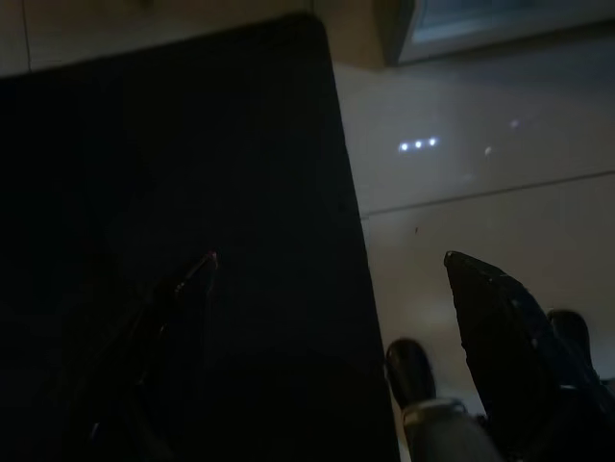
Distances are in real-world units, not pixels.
distance the spot at pixel (351, 145) to the spot at pixel (408, 320):
29.9 centimetres.
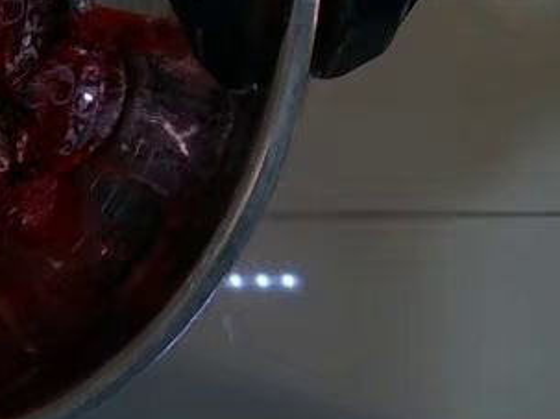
distance the spot at pixel (150, 91) to the spot at pixel (121, 161):
1.4 centimetres.
